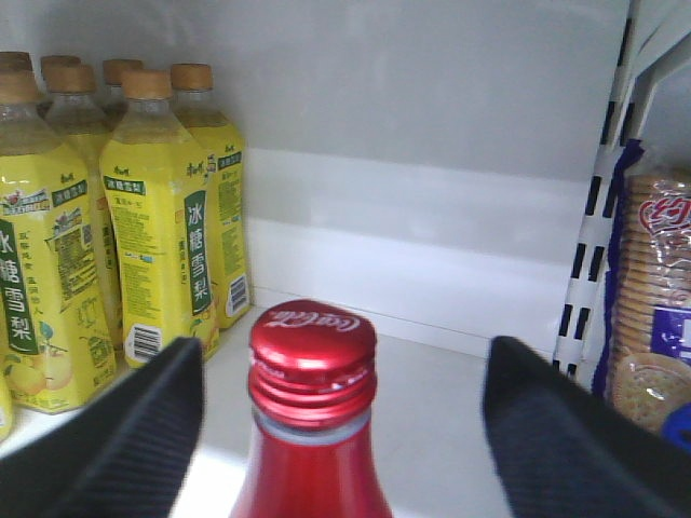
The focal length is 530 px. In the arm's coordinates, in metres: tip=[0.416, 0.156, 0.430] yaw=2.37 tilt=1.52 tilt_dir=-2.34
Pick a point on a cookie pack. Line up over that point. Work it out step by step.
Cookie pack: at (653, 303)
Spot straight below the gripper: (346, 378)
Gap right in the image ≈ 0.176 m
Gap up in the image ≈ 0.166 m
Image right, in the arm's axes = (cos(yaw), sin(yaw)) = (cos(2.37), sin(2.37)) = (-0.717, 0.697)
Image up, in the arm's axes = (-sin(yaw), cos(yaw)) = (-0.697, -0.717)
Move = gap right * image right + gap up * image up = 0.176 * (-0.717, 0.697) + 0.166 * (-0.697, -0.717) = (-0.242, 0.004) m
New position = tip + move = (0.416, 0.156) + (-0.242, 0.004) = (0.174, 0.160) m
Length of the move = sqrt((-0.242)^2 + 0.004^2) = 0.242 m
Lined up to begin with (within 0.02 m)? 0.242 >= 0.02, so no
